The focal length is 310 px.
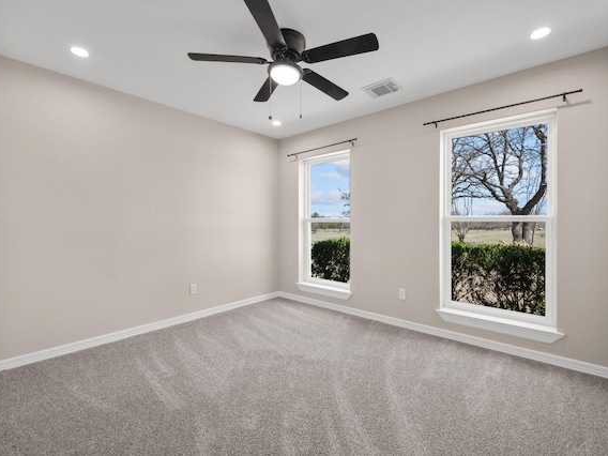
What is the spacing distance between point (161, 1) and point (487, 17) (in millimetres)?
2202

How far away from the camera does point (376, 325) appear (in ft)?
12.0

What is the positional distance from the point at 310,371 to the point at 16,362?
2.51 m

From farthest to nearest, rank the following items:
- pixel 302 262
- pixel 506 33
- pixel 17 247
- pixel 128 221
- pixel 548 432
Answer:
pixel 302 262
pixel 128 221
pixel 17 247
pixel 506 33
pixel 548 432

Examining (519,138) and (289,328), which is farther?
(289,328)

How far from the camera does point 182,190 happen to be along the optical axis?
151 inches

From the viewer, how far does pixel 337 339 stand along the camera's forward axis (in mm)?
3247

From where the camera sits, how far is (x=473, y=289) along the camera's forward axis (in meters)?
3.30

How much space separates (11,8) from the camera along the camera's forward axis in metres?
2.13

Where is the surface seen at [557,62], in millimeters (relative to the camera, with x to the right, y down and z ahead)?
(2182, -1423, 2629)

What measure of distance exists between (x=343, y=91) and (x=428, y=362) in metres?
2.44

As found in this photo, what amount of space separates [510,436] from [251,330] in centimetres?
250

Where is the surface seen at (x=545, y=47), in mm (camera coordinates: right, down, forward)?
(1940, -1447, 2454)

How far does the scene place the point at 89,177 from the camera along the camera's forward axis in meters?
3.12

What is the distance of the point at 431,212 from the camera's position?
3383 mm

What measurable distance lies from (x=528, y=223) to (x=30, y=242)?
180 inches

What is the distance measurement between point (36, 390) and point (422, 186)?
385 centimetres

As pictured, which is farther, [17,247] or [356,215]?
[356,215]

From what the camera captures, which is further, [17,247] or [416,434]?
[17,247]

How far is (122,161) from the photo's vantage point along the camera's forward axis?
3.34 metres

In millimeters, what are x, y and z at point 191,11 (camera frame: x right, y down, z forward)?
(-757, -1459, 2120)

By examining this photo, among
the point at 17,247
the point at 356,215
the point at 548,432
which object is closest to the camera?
the point at 548,432

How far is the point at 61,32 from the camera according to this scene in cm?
237
